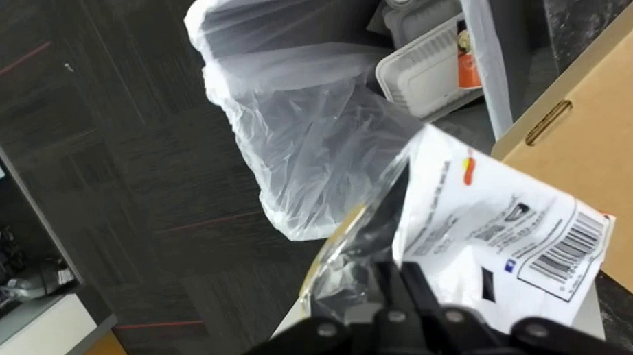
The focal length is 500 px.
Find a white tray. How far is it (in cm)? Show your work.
Pixel: (418, 79)
Edges: (415, 40), (451, 111)
Apparent span = sqrt((451 - 415)^2 + (111 - 40)^2) = 80 px
Real span: about 15.1 cm
Distance = focal length * real span / apparent span = 500 * 15.1 / 80 = 94.4 cm
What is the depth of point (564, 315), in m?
0.180
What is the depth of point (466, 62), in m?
0.864
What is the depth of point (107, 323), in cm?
267.5
